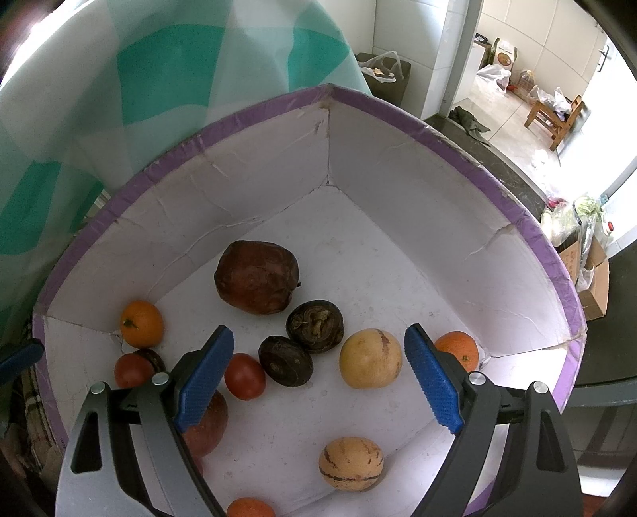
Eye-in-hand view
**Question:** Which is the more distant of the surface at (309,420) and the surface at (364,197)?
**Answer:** surface at (364,197)

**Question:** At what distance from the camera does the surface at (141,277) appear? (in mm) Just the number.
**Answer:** 169

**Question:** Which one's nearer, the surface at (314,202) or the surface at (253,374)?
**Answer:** surface at (253,374)

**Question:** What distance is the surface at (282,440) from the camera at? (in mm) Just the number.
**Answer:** 157

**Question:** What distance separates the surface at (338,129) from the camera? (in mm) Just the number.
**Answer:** 174

